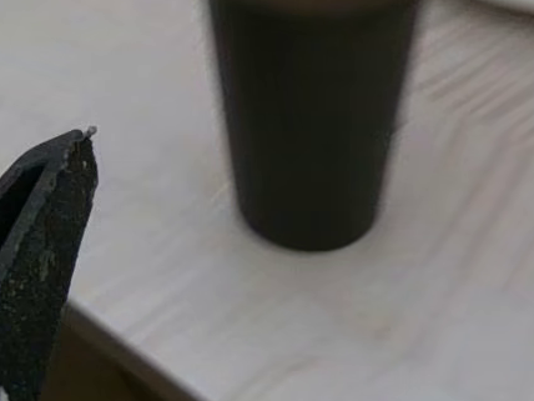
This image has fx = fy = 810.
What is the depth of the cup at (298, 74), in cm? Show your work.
Physical span ≈ 6.6 cm
Edge pixels: (219, 87), (408, 57)
Apparent span = √((408 − 219)² + (87 − 57)²) = 191 px
Depth = focal length × physical span / apparent span = 810 × 6.6 / 191 = 28.0 cm
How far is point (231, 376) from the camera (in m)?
0.282
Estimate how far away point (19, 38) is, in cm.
44.1
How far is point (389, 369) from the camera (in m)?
0.285
